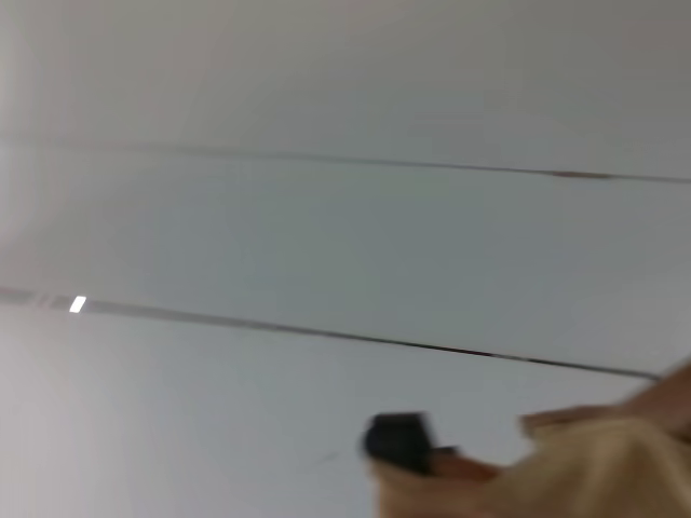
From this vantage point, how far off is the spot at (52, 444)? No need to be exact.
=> It's about 89 cm away.
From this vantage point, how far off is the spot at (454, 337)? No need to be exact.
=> It's about 84 cm away.
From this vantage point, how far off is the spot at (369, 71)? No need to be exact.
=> It's about 47 cm away.
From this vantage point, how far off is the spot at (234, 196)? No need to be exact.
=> It's about 64 cm away.
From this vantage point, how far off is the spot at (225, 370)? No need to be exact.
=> It's about 91 cm away.
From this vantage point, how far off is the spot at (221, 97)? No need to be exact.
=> It's about 52 cm away.
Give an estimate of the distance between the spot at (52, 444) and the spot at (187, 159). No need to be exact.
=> That's roughly 52 cm.
